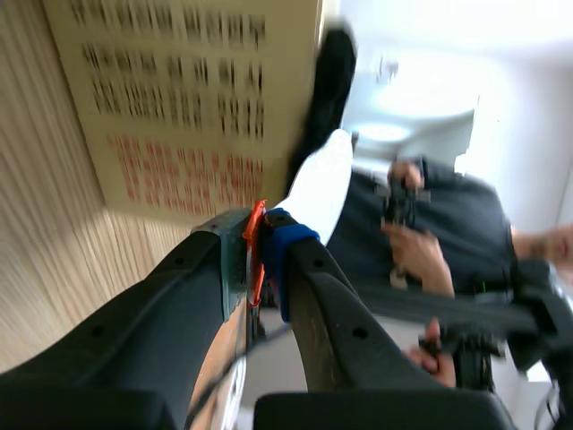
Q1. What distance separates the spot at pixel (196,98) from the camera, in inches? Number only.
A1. 5.3

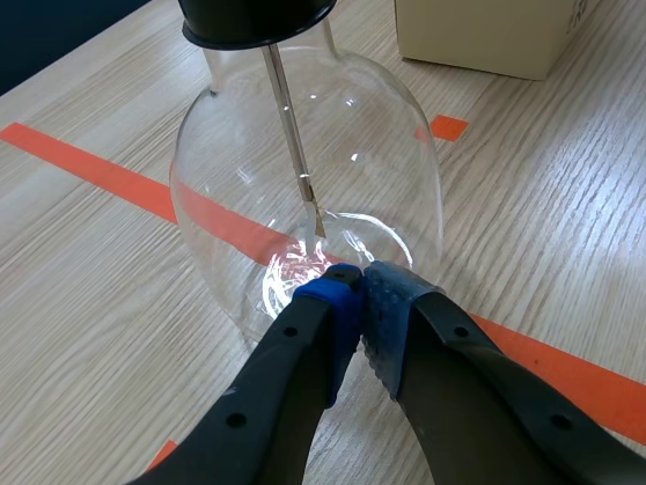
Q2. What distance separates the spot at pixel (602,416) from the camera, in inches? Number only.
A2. 5.6

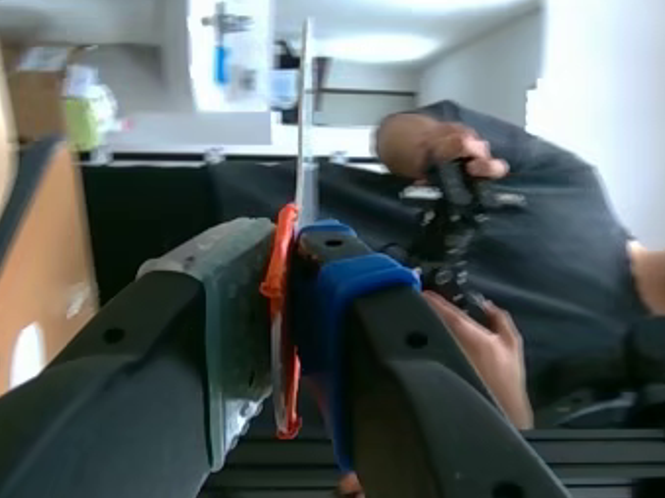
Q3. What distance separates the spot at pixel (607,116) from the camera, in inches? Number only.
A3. 106.1

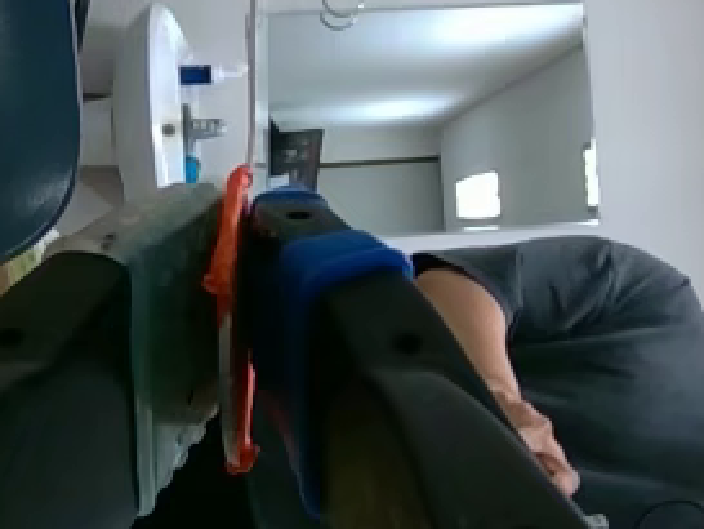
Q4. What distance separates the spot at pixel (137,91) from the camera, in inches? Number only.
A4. 91.9

